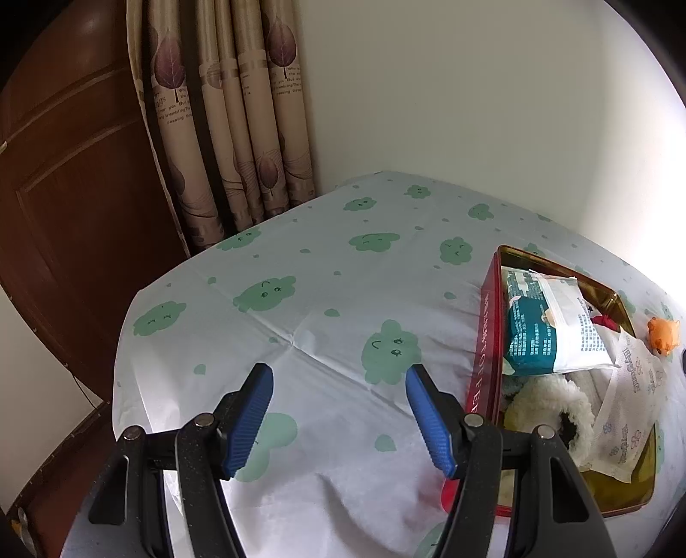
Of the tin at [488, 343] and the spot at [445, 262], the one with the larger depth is the spot at [445, 262].
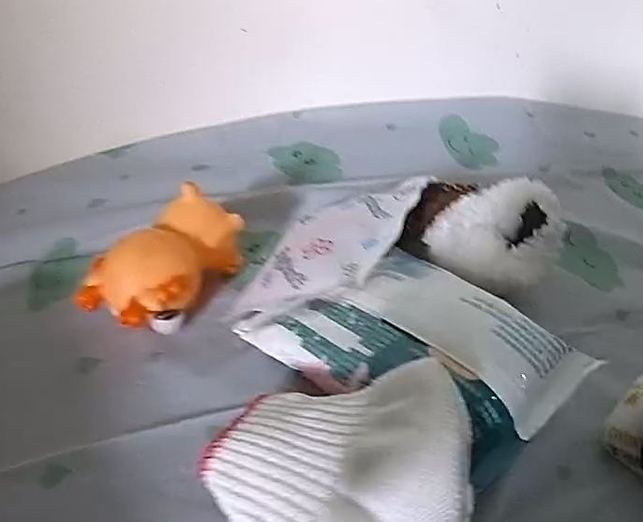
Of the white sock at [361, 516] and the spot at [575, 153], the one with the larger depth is the spot at [575, 153].
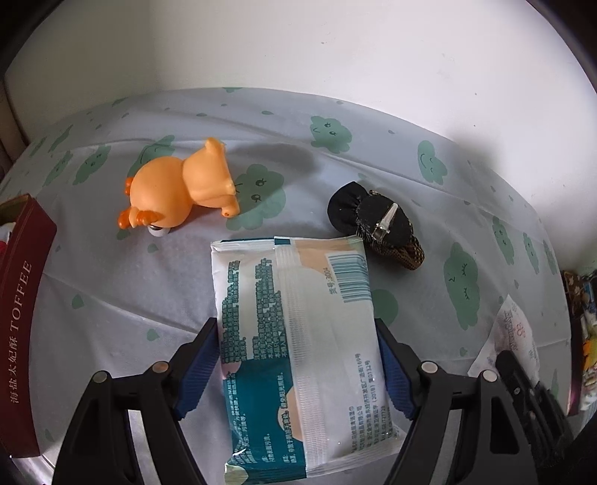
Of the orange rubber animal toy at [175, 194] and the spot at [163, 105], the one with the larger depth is the spot at [163, 105].
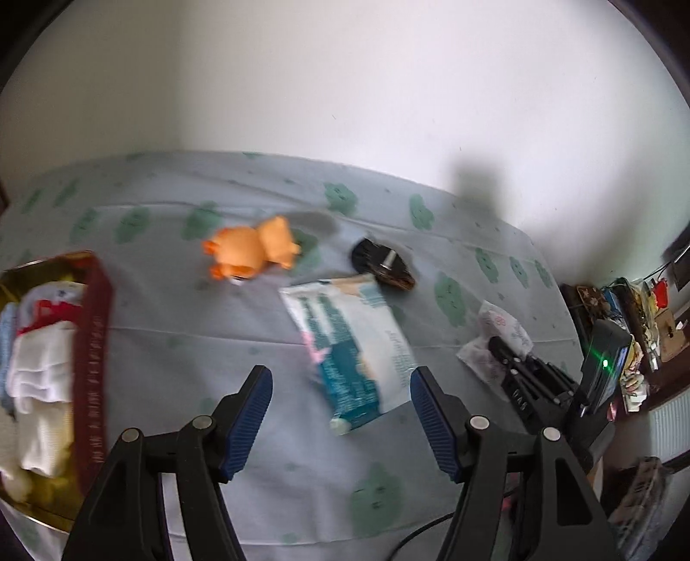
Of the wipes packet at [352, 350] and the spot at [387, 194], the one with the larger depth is the spot at [387, 194].
